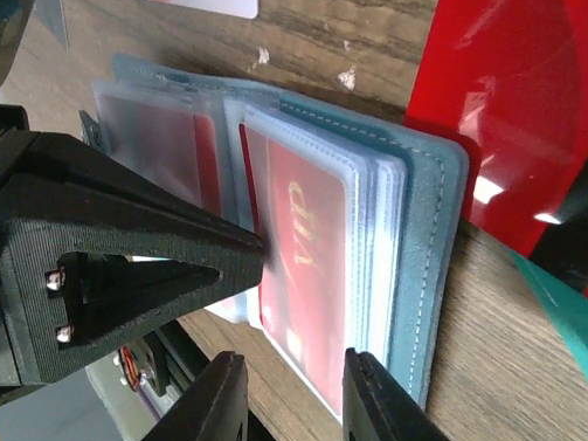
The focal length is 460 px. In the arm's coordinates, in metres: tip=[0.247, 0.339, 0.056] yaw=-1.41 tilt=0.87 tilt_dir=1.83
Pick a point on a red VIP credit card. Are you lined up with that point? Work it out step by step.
Red VIP credit card: at (298, 200)
Where the gripper would land, going straight down: (393, 311)
Error right in the picture ≈ -0.032 m
Error up in the picture ≈ 0.019 m
Picture right, in the arm's axes = (cos(yaw), sin(yaw)) = (cos(-1.41), sin(-1.41)) = (0.160, -0.987)
Picture up, in the arm's axes = (-sin(yaw), cos(yaw)) = (0.987, 0.160)
Move = error right * picture right + error up * picture up = -0.032 * (0.160, -0.987) + 0.019 * (0.987, 0.160) = (0.014, 0.035) m
New position = tip + move = (0.247, 0.339) + (0.014, 0.035) = (0.261, 0.374) m
Length of the move = sqrt(0.014^2 + 0.035^2) = 0.038 m
Lined up (within 0.02 m)? 0.038 >= 0.02, so no
